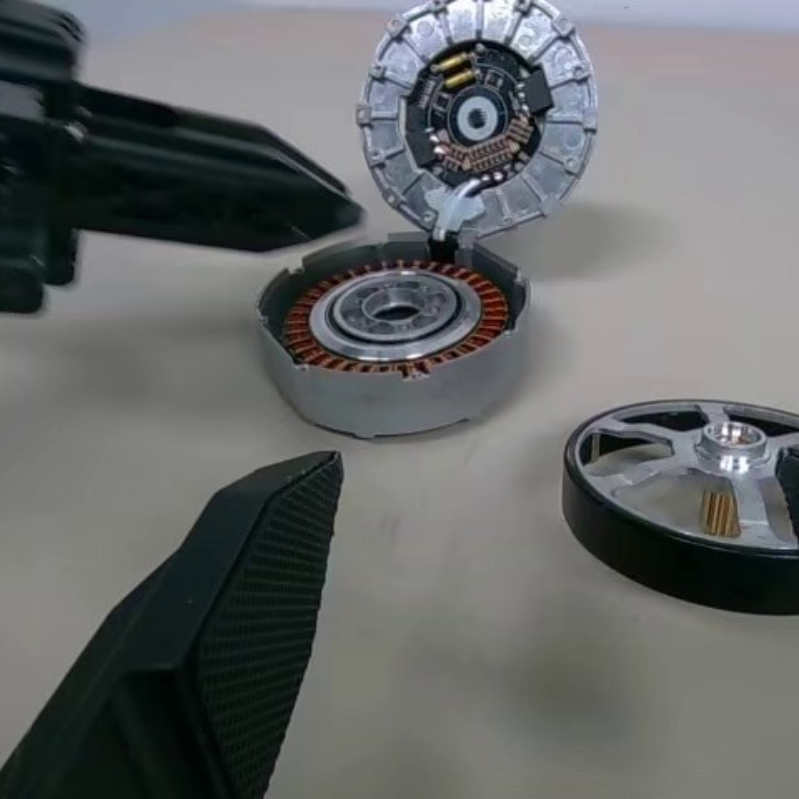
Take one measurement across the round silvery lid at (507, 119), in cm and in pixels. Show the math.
Real size ≈ 9.1 cm
Edges: (357, 119), (596, 119)
Size in pixels = 596 - 357 = 239 px
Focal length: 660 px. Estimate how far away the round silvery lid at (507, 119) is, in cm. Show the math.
Distance from the camera = focal length × real size / size in pixels = 660 × 9.1 / 239 = 25.1 cm
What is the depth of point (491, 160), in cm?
25.2
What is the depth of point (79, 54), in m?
0.14
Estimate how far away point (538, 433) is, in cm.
21.7
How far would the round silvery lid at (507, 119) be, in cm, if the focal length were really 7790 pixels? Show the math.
Distance from the camera = focal length × real size / size in pixels = 7790 × 9.1 / 239 = 296.6 cm
